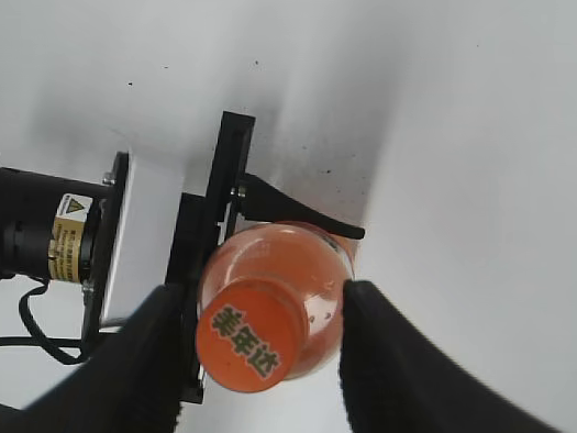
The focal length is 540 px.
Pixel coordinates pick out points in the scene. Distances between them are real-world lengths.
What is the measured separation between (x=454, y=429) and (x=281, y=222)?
0.21m

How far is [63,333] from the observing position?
41.1 cm

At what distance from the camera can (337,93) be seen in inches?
14.95

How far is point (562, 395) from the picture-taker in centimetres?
36.5

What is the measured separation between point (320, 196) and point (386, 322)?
28.7cm

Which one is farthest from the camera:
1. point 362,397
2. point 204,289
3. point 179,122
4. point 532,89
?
point 179,122

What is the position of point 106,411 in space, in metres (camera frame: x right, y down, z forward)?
(-0.024, 0.026, 0.072)

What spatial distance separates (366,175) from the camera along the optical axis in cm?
37.8

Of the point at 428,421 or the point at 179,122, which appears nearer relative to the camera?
the point at 428,421

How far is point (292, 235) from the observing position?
19.4 cm

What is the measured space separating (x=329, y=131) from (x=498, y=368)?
7.76 inches

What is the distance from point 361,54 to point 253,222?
6.43 inches

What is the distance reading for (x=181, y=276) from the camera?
25.6 centimetres

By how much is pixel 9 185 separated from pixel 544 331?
0.34 m

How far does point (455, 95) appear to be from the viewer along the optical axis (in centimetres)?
36.8

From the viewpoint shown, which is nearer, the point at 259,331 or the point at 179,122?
the point at 259,331

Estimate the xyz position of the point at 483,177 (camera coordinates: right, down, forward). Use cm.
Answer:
(13.0, -2.6, 36.7)

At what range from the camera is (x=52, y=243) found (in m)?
0.26

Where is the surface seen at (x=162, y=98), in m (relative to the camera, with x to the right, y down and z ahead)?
(-0.094, -0.088, 0.399)

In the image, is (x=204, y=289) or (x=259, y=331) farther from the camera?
(x=204, y=289)

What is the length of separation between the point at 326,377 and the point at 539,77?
248 millimetres

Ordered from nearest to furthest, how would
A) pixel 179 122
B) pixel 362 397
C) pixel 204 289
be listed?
pixel 362 397 < pixel 204 289 < pixel 179 122

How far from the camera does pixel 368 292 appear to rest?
112 mm
